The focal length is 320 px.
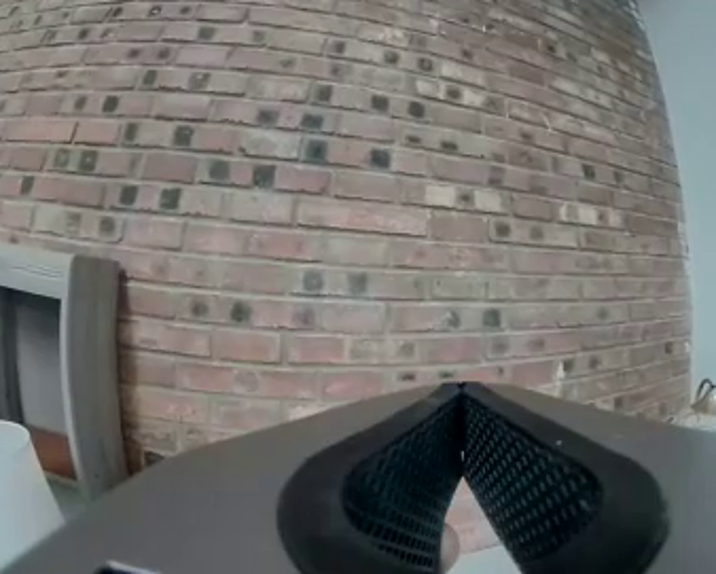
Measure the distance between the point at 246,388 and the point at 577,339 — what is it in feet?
2.14

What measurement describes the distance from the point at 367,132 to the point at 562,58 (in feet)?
1.96

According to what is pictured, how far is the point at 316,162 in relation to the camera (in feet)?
1.83

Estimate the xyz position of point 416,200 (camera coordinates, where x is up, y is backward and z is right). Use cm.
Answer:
(15.9, -57.0, 10.3)

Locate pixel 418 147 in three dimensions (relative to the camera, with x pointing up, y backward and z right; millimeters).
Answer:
(267, -569, 106)

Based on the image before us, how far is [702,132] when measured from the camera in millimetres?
517

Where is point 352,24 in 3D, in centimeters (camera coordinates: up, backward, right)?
(54.8, -56.0, -4.6)

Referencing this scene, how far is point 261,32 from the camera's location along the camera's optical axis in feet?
1.80

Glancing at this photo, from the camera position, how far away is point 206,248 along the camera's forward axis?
549 mm

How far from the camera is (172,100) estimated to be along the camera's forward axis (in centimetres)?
54.2

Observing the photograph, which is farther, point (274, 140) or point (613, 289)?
point (613, 289)

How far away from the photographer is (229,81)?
547 mm

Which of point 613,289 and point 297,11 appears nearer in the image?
point 297,11

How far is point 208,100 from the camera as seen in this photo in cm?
54.6

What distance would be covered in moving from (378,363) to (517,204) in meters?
0.42

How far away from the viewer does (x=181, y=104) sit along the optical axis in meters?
0.54

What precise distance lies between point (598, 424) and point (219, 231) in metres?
0.58

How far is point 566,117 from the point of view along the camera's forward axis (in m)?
0.59

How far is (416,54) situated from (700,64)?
0.94 metres

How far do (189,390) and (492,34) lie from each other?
3.207 ft
